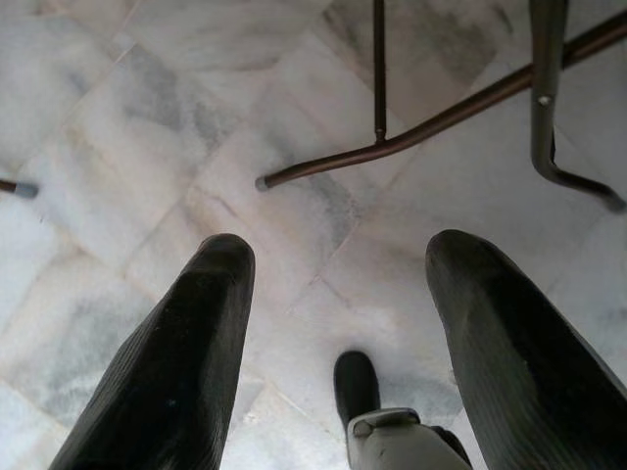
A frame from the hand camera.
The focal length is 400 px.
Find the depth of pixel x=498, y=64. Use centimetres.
75.0 cm
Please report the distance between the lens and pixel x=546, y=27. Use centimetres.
29.2 cm
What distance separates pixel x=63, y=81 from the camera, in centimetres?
77.3 cm
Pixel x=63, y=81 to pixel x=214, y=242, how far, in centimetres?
88.3 cm
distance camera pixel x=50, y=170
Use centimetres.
73.1 cm
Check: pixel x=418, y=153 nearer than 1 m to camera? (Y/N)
Y
